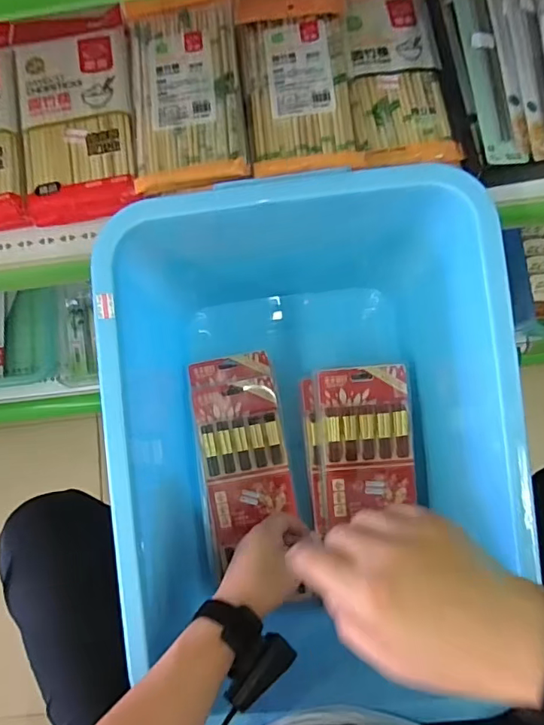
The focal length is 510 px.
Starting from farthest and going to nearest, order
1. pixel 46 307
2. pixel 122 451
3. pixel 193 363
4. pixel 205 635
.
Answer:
pixel 46 307 > pixel 193 363 > pixel 122 451 > pixel 205 635

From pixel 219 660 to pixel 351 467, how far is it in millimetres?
308

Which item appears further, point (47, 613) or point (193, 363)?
point (193, 363)

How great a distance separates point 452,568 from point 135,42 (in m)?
0.612

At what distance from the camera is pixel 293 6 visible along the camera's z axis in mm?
606

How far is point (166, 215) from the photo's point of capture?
1.687 feet

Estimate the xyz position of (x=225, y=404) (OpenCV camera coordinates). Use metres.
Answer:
(-0.063, 0.058, 0.677)

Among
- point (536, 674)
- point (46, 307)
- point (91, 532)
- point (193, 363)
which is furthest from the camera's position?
point (46, 307)

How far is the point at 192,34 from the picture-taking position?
23.09 inches

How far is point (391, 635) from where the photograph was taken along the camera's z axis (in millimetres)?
270

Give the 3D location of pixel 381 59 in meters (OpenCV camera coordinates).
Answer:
(0.114, -0.316, 0.593)

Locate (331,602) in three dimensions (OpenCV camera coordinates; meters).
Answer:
(0.036, 0.145, 0.294)

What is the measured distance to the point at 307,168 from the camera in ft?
1.815

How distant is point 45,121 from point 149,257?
196mm

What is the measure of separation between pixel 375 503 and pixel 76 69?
1.965ft

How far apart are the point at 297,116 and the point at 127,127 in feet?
0.587

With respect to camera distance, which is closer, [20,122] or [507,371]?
[507,371]

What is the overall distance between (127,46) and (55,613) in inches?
23.81

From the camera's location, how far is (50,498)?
0.545 meters

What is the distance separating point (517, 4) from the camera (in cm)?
59.5

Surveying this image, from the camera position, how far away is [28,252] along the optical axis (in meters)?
0.601

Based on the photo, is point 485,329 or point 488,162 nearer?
point 485,329

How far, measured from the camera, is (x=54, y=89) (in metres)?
0.584
